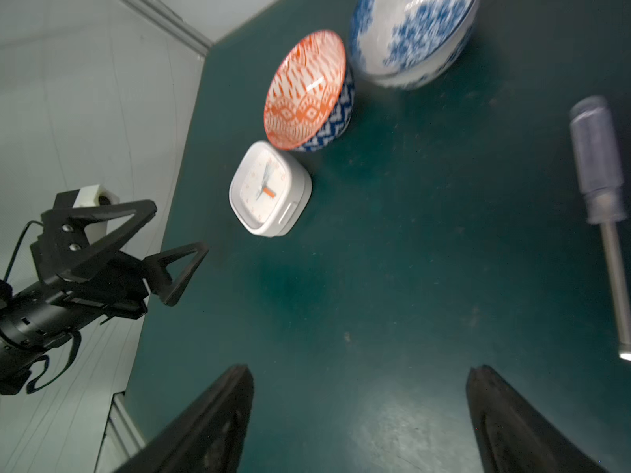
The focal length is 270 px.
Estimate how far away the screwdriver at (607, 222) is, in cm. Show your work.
Actual size ≈ 15.9 cm
Edges: (587, 97), (629, 360)
Size in the image = sqrt((629 - 587)^2 + (360 - 97)^2) = 266 px
Depth = focal length * actual size / size in the image = 270 * 15.9 / 266 = 16.1 cm
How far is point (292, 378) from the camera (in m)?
0.28
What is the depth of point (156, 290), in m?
0.31
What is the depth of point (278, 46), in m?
0.44
